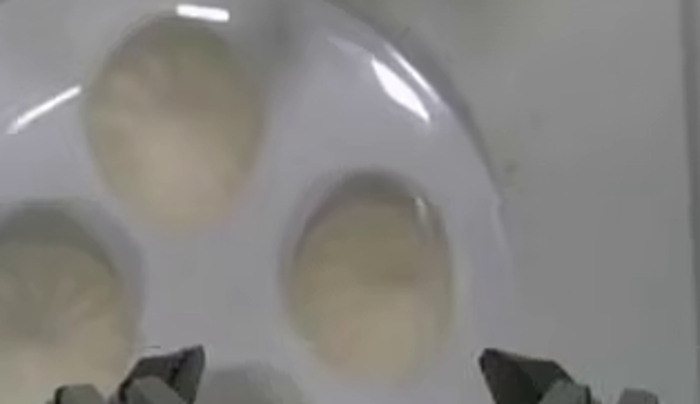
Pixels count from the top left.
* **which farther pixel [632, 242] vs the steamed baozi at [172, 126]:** pixel [632, 242]
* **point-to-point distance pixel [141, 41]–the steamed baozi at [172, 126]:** 4.0 cm
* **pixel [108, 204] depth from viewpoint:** 32.1 cm
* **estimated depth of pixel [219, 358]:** 33.9 cm
